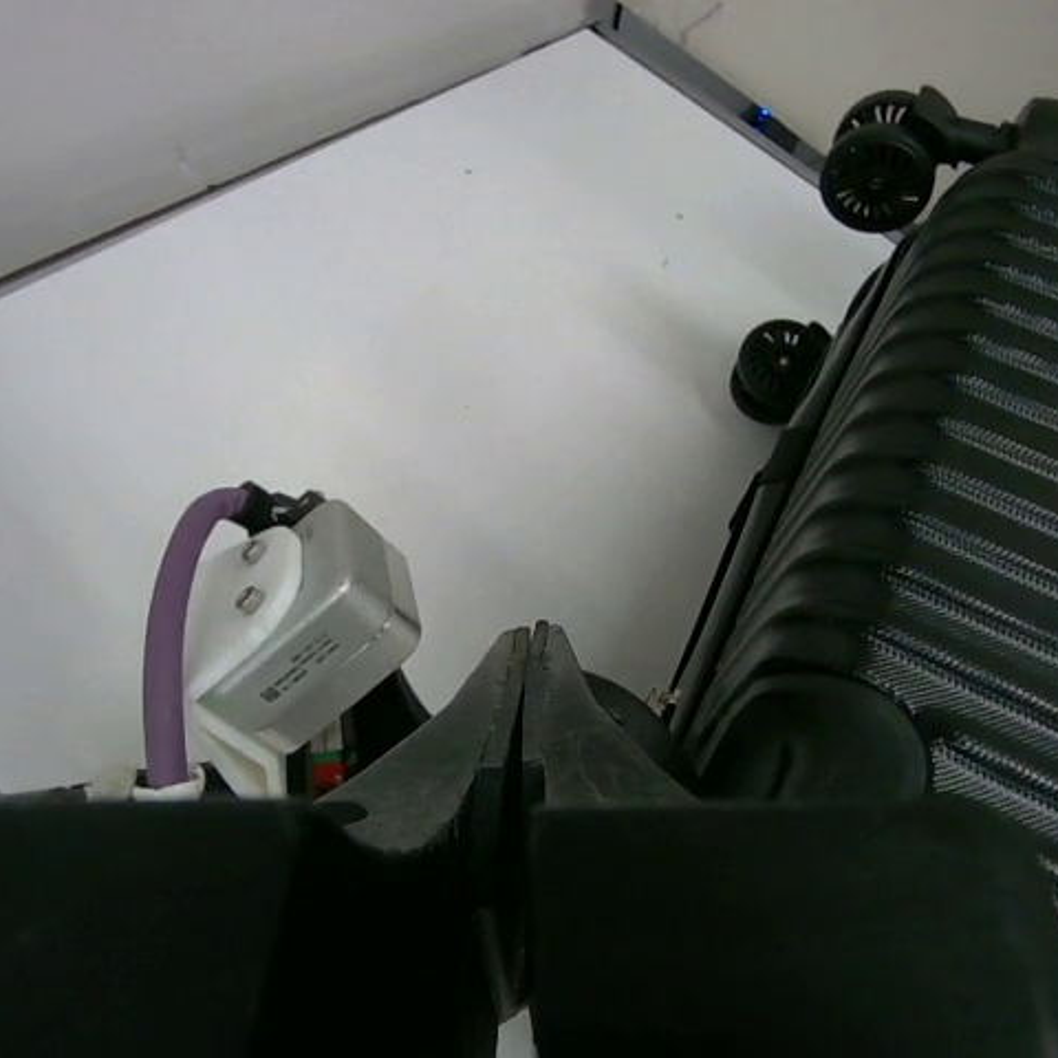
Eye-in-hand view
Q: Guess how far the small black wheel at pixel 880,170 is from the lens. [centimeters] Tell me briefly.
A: Its depth is about 39.4cm.
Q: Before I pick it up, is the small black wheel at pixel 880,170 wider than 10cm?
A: no
